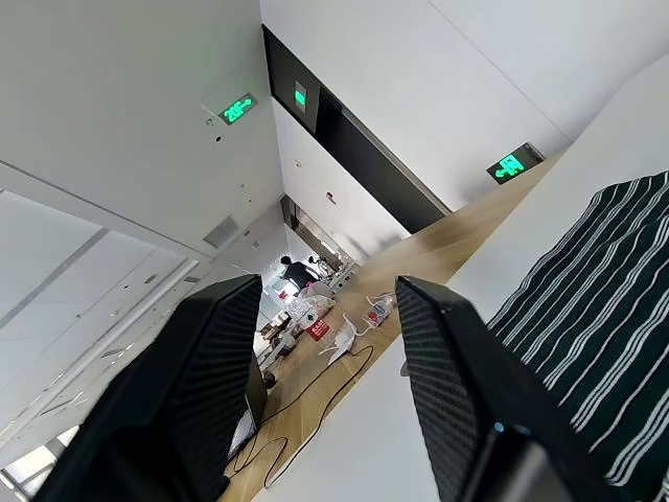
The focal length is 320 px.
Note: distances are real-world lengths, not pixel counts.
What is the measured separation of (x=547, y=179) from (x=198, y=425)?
707mm

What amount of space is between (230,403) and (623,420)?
21.4 cm

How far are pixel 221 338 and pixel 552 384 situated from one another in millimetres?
263

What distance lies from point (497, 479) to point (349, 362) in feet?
2.233

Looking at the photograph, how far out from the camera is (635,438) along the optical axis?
16.0 cm

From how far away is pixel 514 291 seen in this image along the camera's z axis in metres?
0.387

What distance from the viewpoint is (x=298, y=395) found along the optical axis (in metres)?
0.794

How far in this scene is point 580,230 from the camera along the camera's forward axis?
37.6cm

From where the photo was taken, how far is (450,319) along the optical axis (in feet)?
0.223

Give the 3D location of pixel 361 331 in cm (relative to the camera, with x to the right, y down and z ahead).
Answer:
(6.6, 16.1, 80.5)

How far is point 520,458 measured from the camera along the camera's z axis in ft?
0.160

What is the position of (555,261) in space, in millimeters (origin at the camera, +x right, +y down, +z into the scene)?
(254, -7, 365)

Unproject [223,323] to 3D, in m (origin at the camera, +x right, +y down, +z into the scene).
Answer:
(-0.026, 0.013, 0.073)

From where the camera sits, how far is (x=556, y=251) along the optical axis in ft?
1.250

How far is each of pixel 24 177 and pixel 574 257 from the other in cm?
251.2

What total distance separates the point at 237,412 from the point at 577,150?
2.422ft

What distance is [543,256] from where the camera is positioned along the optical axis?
1.296 ft

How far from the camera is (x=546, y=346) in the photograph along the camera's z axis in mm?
277
